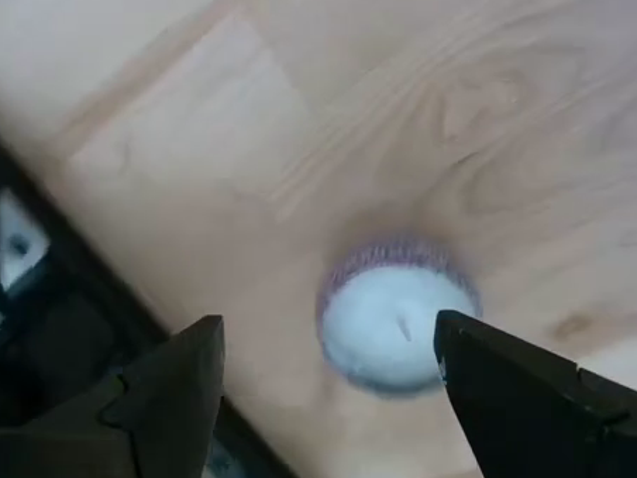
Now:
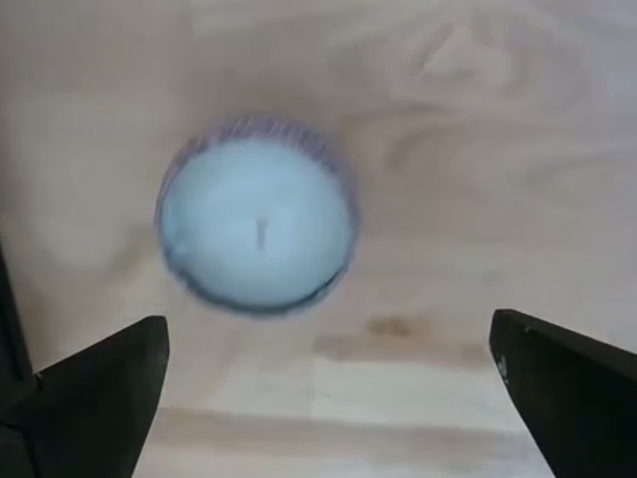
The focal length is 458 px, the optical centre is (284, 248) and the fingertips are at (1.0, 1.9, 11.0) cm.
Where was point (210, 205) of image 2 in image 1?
[357, 329]
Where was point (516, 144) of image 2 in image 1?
[565, 129]
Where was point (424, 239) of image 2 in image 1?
[545, 244]
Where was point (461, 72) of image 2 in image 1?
[475, 117]
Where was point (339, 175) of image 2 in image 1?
[428, 261]
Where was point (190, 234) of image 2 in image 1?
[355, 357]
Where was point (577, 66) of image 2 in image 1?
[571, 46]
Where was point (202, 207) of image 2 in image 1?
[353, 334]
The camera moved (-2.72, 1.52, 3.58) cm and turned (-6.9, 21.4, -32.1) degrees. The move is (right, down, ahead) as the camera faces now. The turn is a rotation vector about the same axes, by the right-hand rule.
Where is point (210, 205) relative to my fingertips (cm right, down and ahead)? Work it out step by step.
In image 1: (357, 329)
Lens distortion: small
With the camera's turn undone = (357, 329) rotated by (6.9, -21.4, 32.1) degrees = (153, 255)
Parallax in x = 153 − 210 = -57 px
Pixels from centre = 153 − 284 = -131 px
Depth = (focal length × move right − pixels from centre × move ahead) / parallax = (458 × (-2.72) − (-131) × 3.58) / (-57) = (-1245.76 − (-468.98)) / (-57) = -776.78 / (-57) = 13.6 cm
Right of the camera = (x − centre x) × depth / focal length = (210 − 284) × 13.6 / 458 = -2.2 cm
Down from the camera = (y − centre y) × depth / focal length = (205 − 248) × 13.6 / 458 = -1.3 cm
From the fingertips = (right, down, depth) − fingertips = (-2.2, -1.3, 13.6) − (1.0, 1.9, 11.0) = (-3.2, -3.2, 2.6) cm
Is that point where the fingertips would close? no
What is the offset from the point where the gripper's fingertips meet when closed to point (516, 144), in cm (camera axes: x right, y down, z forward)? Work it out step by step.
In image 1: (565, 129)
Lens distortion: small
With the camera's turn undone = (565, 129) rotated by (6.9, -21.4, 32.1) degrees = (406, 198)
Parallax in x = 406 − 516 = -110 px
Pixels from centre = 406 − 284 = 122 px
Depth = (focal length × move right − pixels from centre × move ahead) / parallax = (458 × (-2.72) − 122 × 3.58) / (-110) = (-1245.76 − 436.76) / (-110) = -1682.52 / (-110) = 15.3 cm
Right of the camera = (x − centre x) × depth / focal length = (516 − 284) × 15.3 / 458 = 7.8 cm
Down from the camera = (y − centre y) × depth / focal length = (144 − 248) × 15.3 / 458 = -3.5 cm
From the fingertips = (right, down, depth) − fingertips = (7.8, -3.5, 15.3) − (1.0, 1.9, 11.0) = (6.8, -5.4, 4.3) cm
Is that point where the fingertips would close? no
